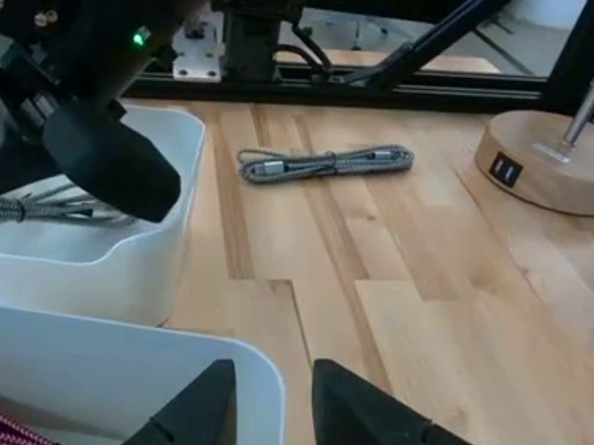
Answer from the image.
Would the gripper have to move left or right to meet the white bin near <86, 371>?
left
